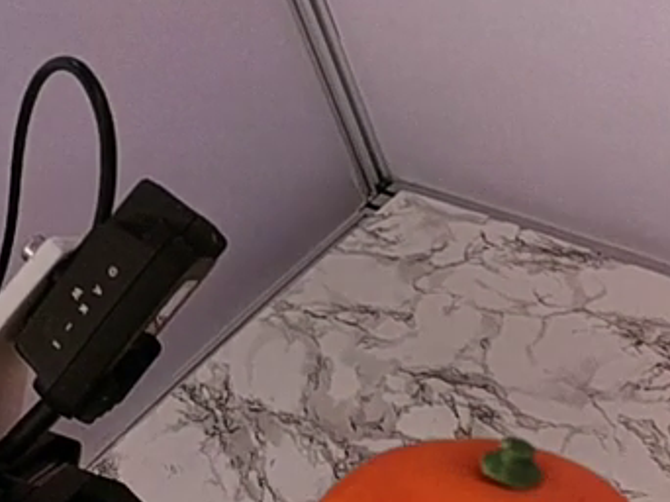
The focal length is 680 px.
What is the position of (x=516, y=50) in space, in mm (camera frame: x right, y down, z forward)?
(164, -188, 594)

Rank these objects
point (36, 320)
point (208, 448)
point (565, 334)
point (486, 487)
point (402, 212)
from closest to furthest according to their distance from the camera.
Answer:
point (486, 487), point (36, 320), point (565, 334), point (208, 448), point (402, 212)

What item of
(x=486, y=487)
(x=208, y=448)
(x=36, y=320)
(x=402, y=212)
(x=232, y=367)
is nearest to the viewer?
(x=486, y=487)

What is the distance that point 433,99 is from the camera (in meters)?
0.73

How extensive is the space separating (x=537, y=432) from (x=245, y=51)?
0.51m

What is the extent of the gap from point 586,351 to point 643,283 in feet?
0.32

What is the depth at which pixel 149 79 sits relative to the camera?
0.68 metres

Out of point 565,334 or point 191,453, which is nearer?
point 565,334

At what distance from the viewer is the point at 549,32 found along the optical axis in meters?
0.55

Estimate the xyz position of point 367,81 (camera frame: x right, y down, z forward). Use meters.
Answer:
(0.037, -0.204, 0.799)

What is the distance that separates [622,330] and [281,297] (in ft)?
1.22

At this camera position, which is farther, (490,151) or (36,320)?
(490,151)

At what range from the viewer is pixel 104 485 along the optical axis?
0.553 feet

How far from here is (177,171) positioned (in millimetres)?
723

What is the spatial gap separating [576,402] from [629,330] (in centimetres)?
8.7

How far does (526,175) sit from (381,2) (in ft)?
0.79

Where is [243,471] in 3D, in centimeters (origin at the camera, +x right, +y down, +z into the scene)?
(-8.3, 19.4, 57.8)

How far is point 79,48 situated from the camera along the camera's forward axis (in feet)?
2.03

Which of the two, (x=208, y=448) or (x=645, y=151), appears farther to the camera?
(x=208, y=448)

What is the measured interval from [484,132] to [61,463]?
1.955ft

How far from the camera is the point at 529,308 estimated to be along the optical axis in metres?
0.60

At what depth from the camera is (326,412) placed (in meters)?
0.60

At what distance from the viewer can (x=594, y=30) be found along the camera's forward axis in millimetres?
515
